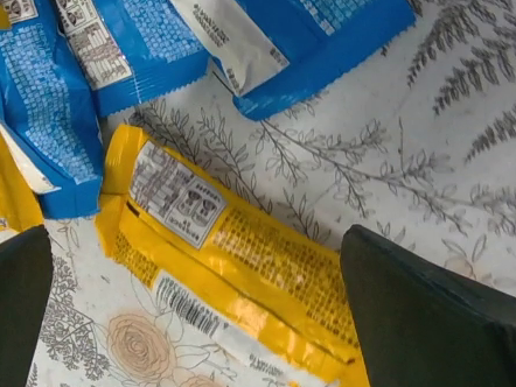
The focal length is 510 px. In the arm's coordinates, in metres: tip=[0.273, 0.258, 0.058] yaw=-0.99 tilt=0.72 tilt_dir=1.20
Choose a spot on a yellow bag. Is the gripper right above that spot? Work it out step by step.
Yellow bag: pixel (239, 274)
Spot straight below the gripper: (261, 181)
Error right in the picture ≈ 0.001 m
Error up in the picture ≈ -0.029 m
Picture right, in the arm's axes = (cos(yaw), sin(yaw)) = (cos(-0.99), sin(-0.99)) = (0.549, -0.836)
Picture up, in the arm's axes = (-sin(yaw), cos(yaw)) = (0.836, 0.549)
Move = error right × picture right + error up × picture up = 0.001 × (0.549, -0.836) + (-0.029) × (0.836, 0.549) = (-0.024, -0.017) m
Goal = tip + move = (0.273, 0.258) + (-0.024, -0.017) = (0.249, 0.241) m
Distance to move = √((-0.024)² + (-0.017)²) = 0.029 m
Lined up (within 0.02 m)? 0.029 ≥ 0.02, so no
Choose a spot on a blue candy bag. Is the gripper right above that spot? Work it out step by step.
Blue candy bag: pixel (287, 4)
Spot straight below the gripper: (261, 181)
Error right in the picture ≈ 0.013 m
Error up in the picture ≈ 0.065 m
Picture right, in the arm's axes = (cos(yaw), sin(yaw)) = (cos(-0.99), sin(-0.99)) = (0.549, -0.836)
Picture up, in the arm's axes = (-sin(yaw), cos(yaw)) = (0.836, 0.549)
Move = error right × picture right + error up × picture up = 0.013 × (0.549, -0.836) + 0.065 × (0.836, 0.549) = (0.061, 0.025) m
Goal = tip + move = (0.273, 0.258) + (0.061, 0.025) = (0.334, 0.283) m
Distance to move = √(0.061² + 0.025²) = 0.066 m
Lined up (within 0.02 m)? 0.066 ≥ 0.02, so no
